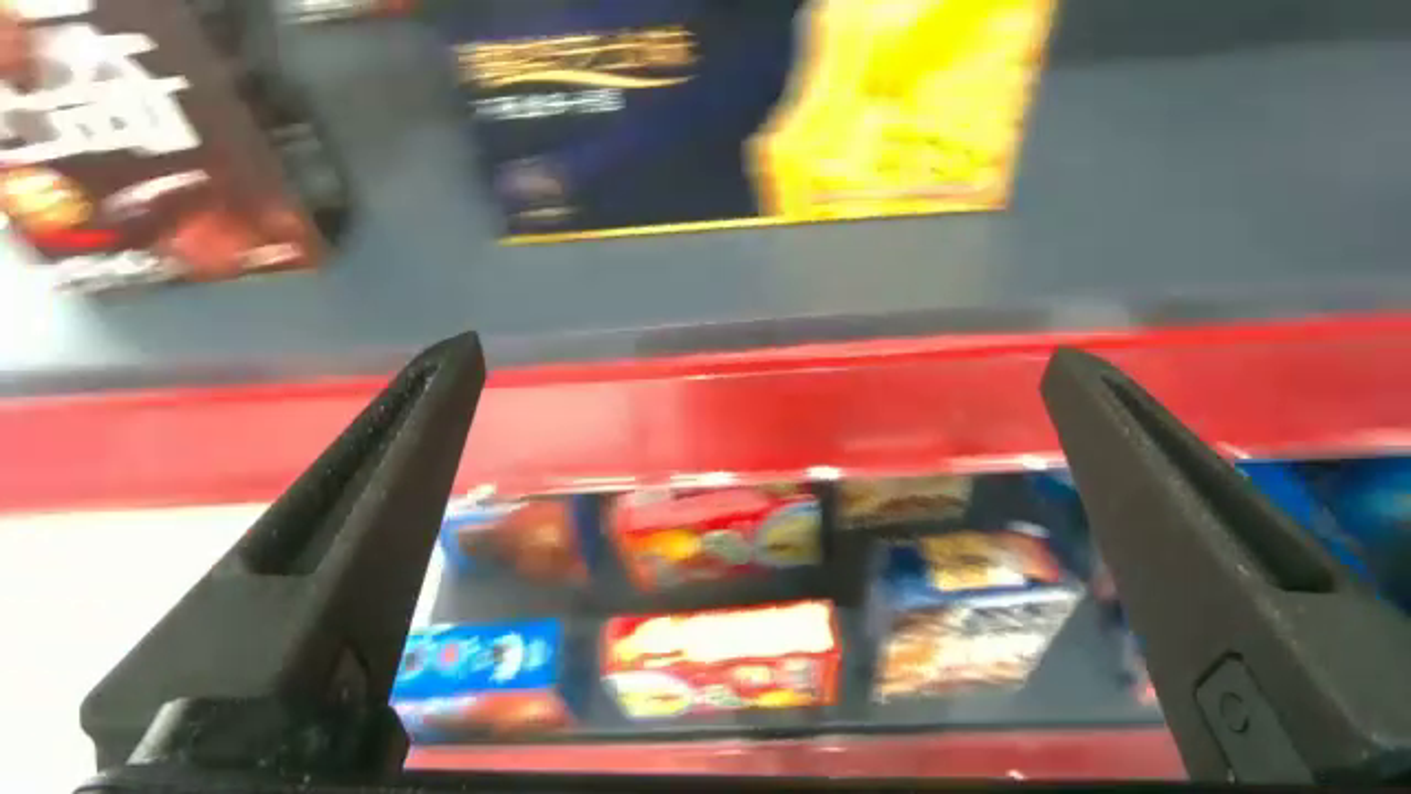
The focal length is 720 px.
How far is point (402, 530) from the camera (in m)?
0.10
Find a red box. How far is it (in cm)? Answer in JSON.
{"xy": [722, 660], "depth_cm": 45.2}
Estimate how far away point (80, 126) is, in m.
0.21
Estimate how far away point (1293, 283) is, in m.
0.21
